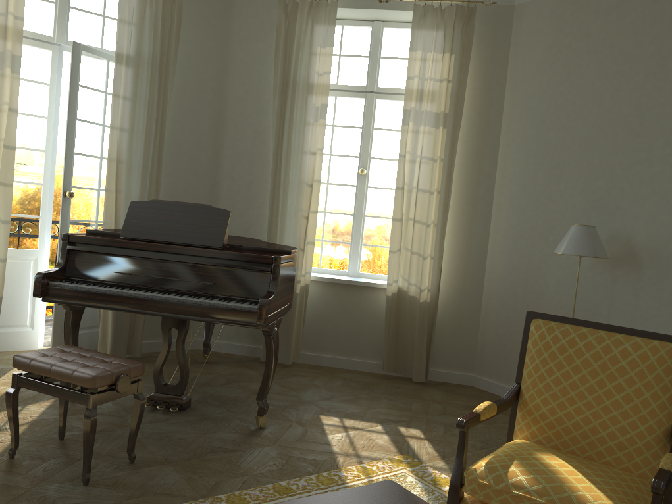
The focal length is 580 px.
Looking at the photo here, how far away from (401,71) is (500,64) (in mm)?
964

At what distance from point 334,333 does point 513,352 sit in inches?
65.1

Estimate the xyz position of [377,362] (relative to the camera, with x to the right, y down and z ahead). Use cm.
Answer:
(40, 105, 557)

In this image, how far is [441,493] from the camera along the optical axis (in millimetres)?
3139

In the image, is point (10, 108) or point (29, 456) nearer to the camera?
point (29, 456)

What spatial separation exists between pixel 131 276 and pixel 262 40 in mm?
2907

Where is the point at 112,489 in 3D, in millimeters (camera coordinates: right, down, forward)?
(-1092, 1164, 2855)

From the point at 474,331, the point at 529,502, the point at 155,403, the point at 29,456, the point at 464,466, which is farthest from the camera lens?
the point at 474,331

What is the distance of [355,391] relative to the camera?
4903mm

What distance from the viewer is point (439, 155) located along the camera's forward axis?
5262 millimetres

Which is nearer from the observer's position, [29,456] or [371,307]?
[29,456]

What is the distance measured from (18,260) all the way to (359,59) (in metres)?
3.67

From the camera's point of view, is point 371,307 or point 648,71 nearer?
point 648,71

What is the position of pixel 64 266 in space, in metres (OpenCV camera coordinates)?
(-1.80, 0.10, 3.86)

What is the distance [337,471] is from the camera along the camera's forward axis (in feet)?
10.8

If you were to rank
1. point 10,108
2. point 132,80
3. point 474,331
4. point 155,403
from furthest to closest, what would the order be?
point 474,331 → point 132,80 → point 10,108 → point 155,403

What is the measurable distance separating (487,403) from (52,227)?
11204 mm

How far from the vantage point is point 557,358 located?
251cm

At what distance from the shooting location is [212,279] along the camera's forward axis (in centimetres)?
374

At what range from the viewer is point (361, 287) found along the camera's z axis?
18.3 ft

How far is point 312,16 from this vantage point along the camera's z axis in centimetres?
531

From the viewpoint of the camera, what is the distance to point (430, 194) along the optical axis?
5.22 metres

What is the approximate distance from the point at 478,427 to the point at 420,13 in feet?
11.6
